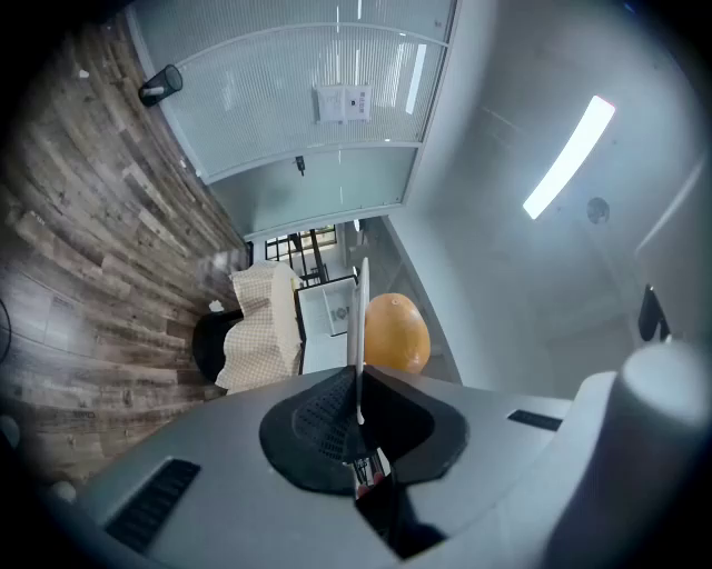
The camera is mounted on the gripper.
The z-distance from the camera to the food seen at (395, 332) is 0.4 feet.
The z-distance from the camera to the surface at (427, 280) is 6.8 feet.
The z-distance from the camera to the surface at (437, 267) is 7.0 feet.
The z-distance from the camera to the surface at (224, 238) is 5.0 feet.
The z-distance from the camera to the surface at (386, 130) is 4.3 feet.
